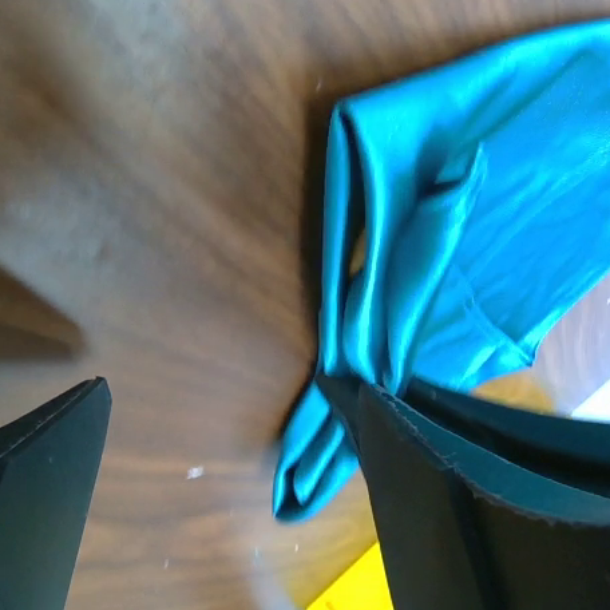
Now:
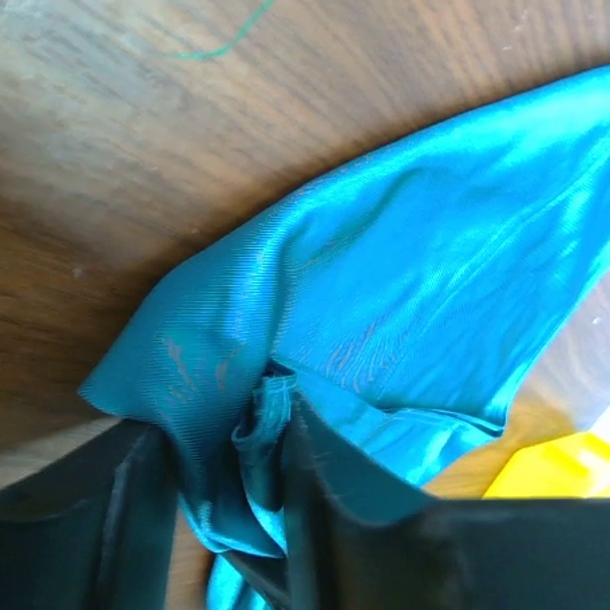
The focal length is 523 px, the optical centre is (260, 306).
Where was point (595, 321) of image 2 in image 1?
[609, 301]
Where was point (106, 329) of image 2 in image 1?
[313, 145]
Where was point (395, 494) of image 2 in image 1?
on the gripper
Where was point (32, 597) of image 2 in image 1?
on the gripper
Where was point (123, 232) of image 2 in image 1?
[359, 58]
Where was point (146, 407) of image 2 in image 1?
moved
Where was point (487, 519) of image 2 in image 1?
on the gripper
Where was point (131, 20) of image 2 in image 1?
out of view
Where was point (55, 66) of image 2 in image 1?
out of view
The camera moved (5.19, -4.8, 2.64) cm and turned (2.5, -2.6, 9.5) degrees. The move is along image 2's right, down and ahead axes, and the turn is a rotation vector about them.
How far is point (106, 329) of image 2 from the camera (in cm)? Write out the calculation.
In image 1: (313, 145)
Lens distortion: small
Corrected for the turn = (313, 145) rotated by (-2.5, 2.6, -9.5) degrees = (311, 161)
Shift in x = 311 - 106 = 205 px
Pixels from centre = 311 - 260 = 51 px
Depth = (focal length · move right - pixels from centre · move ahead) / shift = (523 · 5.19 - 51 · 2.64) / 205 = (2714.37 - 134.64) / 205 = 2579.73 / 205 = 12.6 cm
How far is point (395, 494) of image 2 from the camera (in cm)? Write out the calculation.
In image 1: it moves with the camera, so can't triangulate
Depth ≈ 7.5 cm
